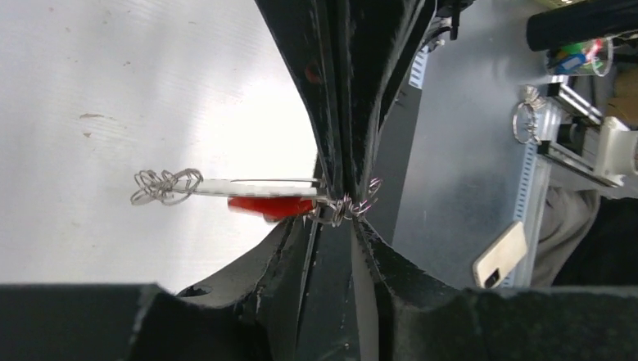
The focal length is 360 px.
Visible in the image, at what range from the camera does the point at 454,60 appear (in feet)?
1.825

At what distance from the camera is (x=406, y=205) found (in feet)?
1.726

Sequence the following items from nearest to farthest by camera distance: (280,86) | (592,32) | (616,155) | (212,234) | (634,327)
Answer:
(634,327), (212,234), (280,86), (592,32), (616,155)

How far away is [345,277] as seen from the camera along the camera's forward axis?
0.471m

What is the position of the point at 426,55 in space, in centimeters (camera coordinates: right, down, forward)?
(16.0, -18.6, 52.1)

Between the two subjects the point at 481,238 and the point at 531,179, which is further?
the point at 531,179

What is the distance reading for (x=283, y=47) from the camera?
90 mm

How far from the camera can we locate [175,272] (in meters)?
0.355

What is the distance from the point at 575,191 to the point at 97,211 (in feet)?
3.378

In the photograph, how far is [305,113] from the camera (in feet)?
1.369

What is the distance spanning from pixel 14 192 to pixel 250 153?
0.652 ft

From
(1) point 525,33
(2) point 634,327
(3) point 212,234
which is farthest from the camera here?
(1) point 525,33

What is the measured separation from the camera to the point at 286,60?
9.3 centimetres

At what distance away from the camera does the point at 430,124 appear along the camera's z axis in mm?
540

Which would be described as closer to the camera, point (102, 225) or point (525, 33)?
point (102, 225)

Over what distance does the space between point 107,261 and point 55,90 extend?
151mm

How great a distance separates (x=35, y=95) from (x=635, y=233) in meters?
1.158

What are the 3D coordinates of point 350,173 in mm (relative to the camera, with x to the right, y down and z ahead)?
(10, -2, 115)

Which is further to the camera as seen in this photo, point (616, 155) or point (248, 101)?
point (616, 155)

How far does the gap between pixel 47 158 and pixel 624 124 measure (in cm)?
116.1

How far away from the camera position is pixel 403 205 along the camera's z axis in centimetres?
52.3

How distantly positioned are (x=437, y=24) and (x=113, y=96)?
0.419 meters

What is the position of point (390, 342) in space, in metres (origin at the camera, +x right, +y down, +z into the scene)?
(0.011, 0.025, 0.053)
